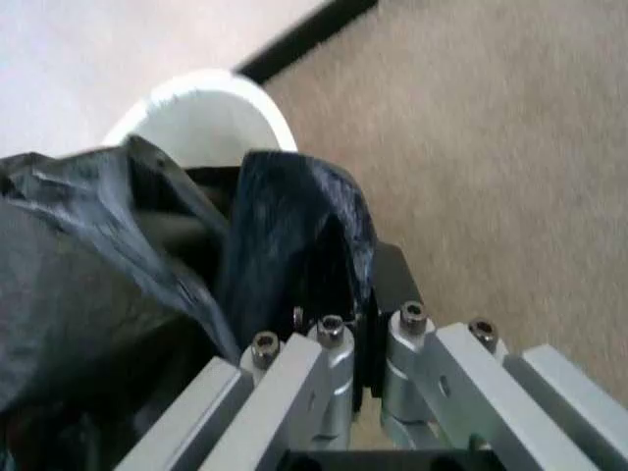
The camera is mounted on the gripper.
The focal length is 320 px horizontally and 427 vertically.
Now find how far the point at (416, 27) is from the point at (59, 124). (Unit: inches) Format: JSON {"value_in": 25}
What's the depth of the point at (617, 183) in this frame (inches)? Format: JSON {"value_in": 14}
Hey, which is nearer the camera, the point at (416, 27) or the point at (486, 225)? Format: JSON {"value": "point at (486, 225)"}
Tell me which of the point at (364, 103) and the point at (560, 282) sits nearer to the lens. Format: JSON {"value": "point at (560, 282)"}
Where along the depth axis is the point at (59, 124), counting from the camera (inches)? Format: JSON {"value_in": 23}
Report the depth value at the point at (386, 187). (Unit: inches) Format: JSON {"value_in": 18}
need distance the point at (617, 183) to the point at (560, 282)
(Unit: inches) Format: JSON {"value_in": 4}
